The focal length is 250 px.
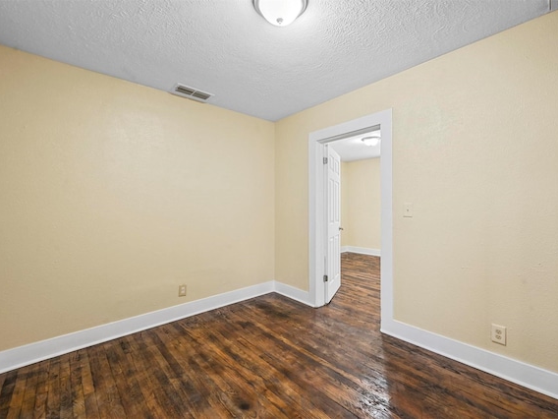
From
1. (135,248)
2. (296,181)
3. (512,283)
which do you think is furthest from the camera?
(296,181)

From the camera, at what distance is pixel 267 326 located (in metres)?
2.56

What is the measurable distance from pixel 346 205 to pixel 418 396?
554 cm

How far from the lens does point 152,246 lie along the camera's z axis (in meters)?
2.63

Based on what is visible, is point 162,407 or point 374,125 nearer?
point 162,407

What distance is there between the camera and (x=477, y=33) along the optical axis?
5.69ft

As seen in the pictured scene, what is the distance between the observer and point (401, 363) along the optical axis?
74.6 inches

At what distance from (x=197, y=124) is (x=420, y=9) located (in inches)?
90.2

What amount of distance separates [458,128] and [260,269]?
2.70 metres

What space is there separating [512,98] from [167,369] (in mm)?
3118

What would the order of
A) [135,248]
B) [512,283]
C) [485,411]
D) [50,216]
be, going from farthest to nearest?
[135,248]
[50,216]
[512,283]
[485,411]

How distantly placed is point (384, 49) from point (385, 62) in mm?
191

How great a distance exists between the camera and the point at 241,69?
2216mm

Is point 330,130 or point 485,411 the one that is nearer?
point 485,411

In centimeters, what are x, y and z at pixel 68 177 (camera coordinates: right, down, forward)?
(-176, -27, 219)

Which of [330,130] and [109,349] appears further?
[330,130]

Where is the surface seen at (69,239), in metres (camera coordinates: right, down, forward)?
(-1.76, 0.25, 2.20)

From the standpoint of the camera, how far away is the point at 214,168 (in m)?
3.08

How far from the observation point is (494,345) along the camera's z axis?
175 centimetres

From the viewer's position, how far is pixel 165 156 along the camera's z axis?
2.70m

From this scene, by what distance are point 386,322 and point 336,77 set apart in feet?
7.66

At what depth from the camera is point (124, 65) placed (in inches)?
85.9

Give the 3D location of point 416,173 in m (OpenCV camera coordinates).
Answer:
(1.20, -0.31, 2.17)
